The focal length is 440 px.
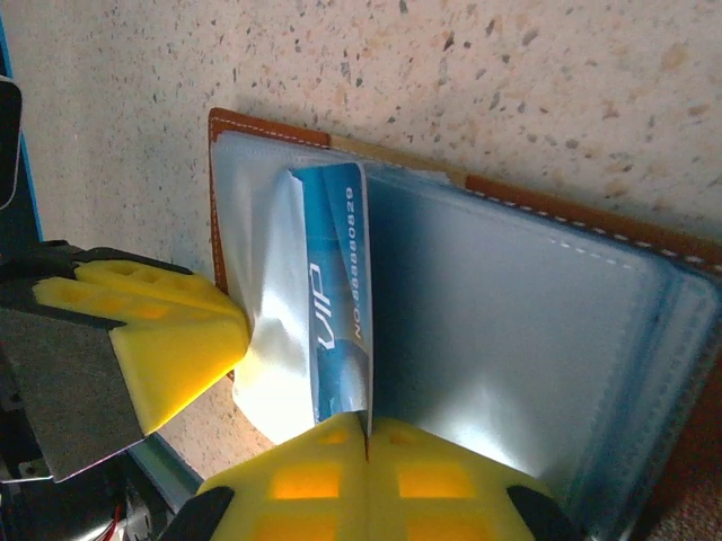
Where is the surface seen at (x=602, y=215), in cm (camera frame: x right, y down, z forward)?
(3.8, -0.9, 7.0)

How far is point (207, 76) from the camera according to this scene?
0.16m

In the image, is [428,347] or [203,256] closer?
[428,347]

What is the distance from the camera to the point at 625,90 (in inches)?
2.62

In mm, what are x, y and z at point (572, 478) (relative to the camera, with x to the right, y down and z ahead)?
(36, 35, 75)

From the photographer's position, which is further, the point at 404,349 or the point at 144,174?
the point at 144,174

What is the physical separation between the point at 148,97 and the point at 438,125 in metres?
0.17

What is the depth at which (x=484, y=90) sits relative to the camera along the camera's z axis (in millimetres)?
83

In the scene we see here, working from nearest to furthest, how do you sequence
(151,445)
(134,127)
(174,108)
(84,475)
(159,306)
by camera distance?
(159,306) < (174,108) < (134,127) < (151,445) < (84,475)

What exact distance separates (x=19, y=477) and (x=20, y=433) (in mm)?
14

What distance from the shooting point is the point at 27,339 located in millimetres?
119

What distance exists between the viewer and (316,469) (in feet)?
0.23

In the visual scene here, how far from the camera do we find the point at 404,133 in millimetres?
99

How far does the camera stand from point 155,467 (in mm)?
307

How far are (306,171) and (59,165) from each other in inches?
14.59

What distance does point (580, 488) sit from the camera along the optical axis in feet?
0.24

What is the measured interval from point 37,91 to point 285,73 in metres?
0.38
